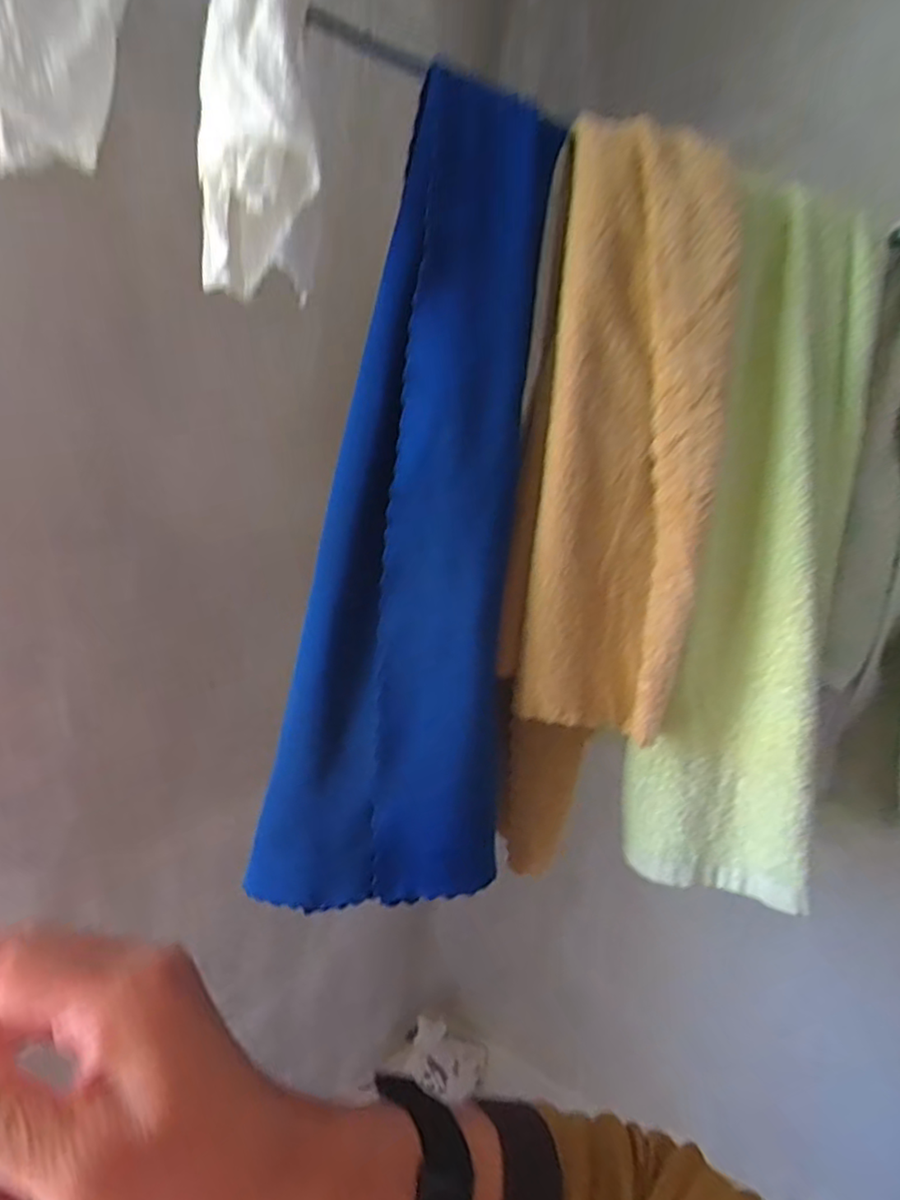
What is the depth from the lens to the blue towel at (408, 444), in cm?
31.6
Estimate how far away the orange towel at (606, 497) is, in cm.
34.7
